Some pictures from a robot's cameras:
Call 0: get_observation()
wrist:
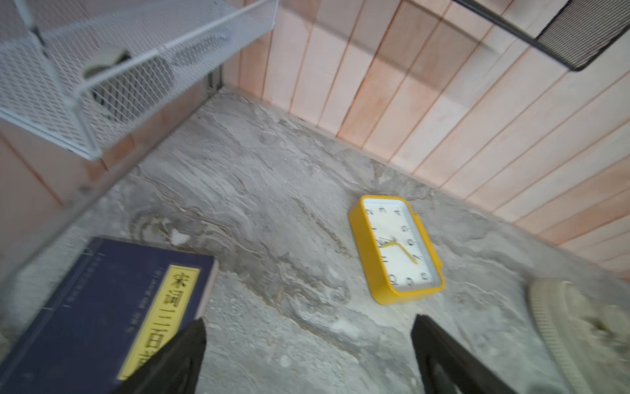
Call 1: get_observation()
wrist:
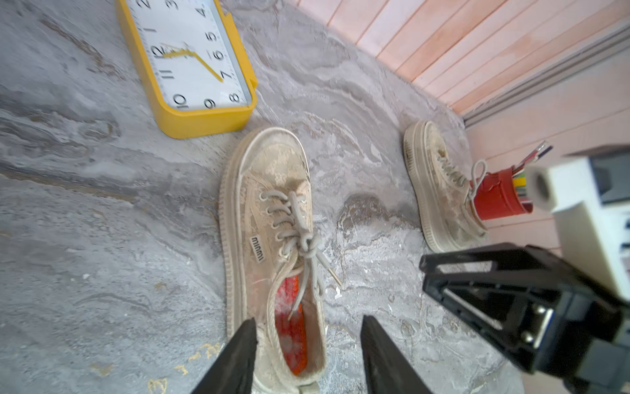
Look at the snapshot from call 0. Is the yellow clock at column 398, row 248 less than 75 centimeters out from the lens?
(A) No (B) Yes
(B)
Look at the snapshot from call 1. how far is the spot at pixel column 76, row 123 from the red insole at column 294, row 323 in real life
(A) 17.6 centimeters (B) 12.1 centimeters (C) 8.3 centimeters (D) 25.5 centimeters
(D)
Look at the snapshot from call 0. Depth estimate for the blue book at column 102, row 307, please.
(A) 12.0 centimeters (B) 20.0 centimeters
(B)
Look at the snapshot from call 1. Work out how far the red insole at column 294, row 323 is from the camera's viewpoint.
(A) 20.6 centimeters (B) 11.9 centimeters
(A)
